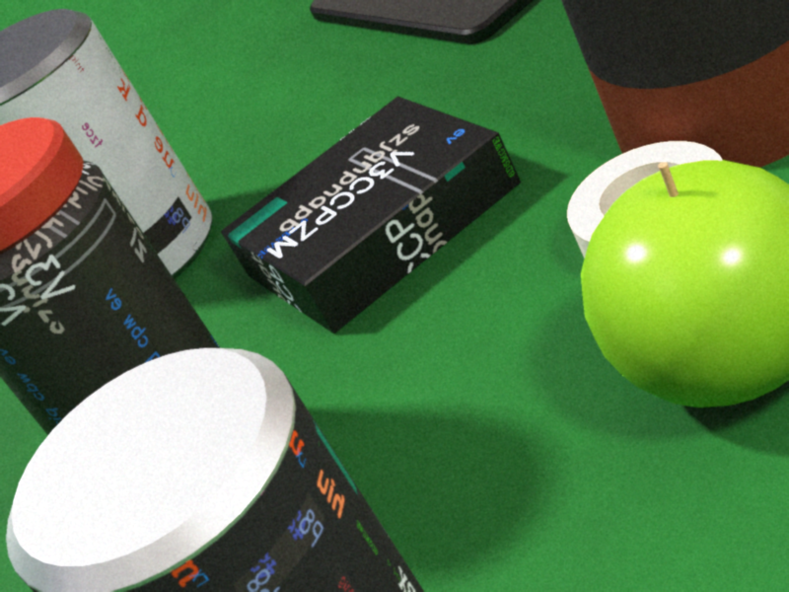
Q: Give me the width of the box at x=371, y=209, please. Answer in a sentence.
A: It's about 4.0 inches across.
Q: Estimate the distance from the camera to the box at x=371, y=209. Tell me briefly.
A: Somewhere near 19.6 inches.
